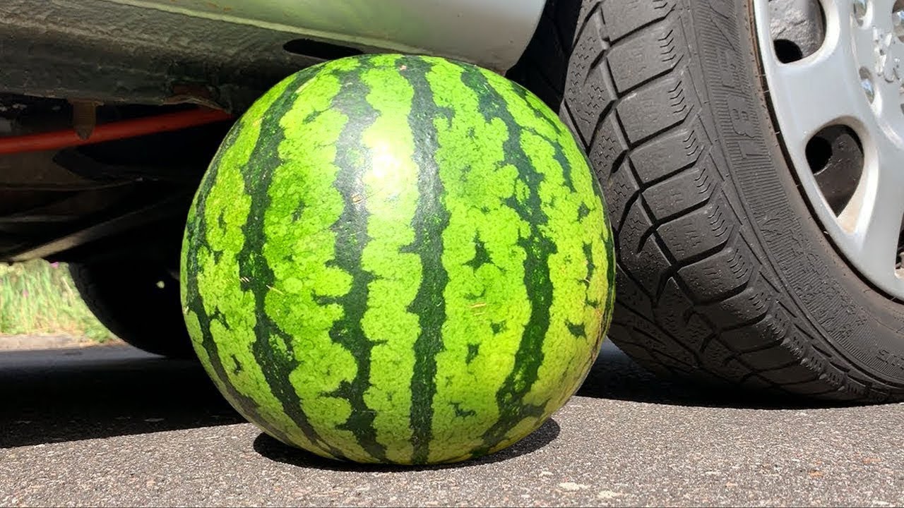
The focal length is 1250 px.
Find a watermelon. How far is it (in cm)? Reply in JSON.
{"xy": [397, 261], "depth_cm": 67.0}
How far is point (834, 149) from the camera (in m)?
0.95
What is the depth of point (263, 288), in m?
0.68
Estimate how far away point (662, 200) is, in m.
0.83
